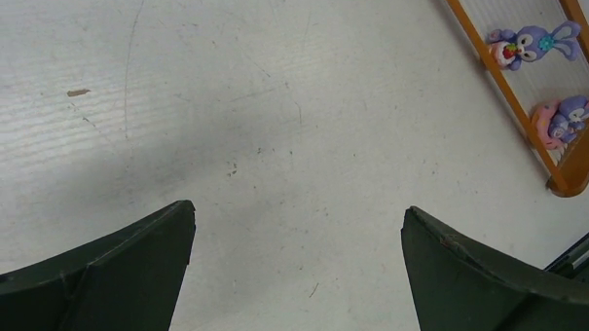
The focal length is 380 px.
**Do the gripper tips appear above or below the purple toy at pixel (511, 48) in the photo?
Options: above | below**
below

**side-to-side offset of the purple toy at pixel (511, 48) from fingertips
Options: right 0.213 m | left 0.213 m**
right 0.213 m

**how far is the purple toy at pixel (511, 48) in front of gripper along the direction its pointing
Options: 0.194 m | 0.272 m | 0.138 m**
0.272 m

